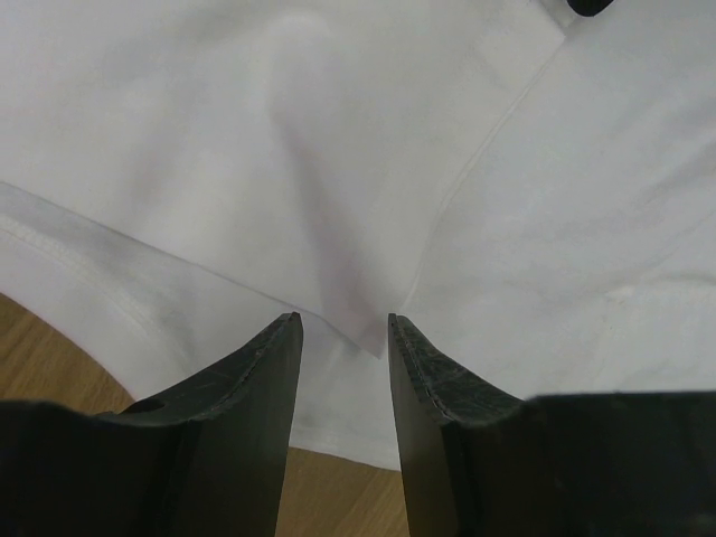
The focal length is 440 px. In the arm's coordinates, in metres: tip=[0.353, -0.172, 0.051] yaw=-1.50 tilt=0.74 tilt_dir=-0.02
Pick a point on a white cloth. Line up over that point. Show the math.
White cloth: pixel (222, 167)
Going straight down, the gripper lands at: (340, 301)
Error right in the image ≈ -0.045 m
Error up in the image ≈ 0.054 m
Image right, in the arm's axes = (cos(yaw), sin(yaw)) = (cos(-1.50), sin(-1.50)) = (0.071, -0.997)
Image up, in the arm's axes = (-sin(yaw), cos(yaw)) = (0.997, 0.071)
Move = error right · image right + error up · image up = -0.045 · (0.071, -0.997) + 0.054 · (0.997, 0.071) = (0.051, 0.049) m
Target = tip + move = (0.353, -0.172) + (0.051, 0.049) = (0.404, -0.123) m
Distance to move = √(0.051² + 0.049²) = 0.071 m
Lined up to begin with (within 0.02 m)? 0.071 ≥ 0.02, so no
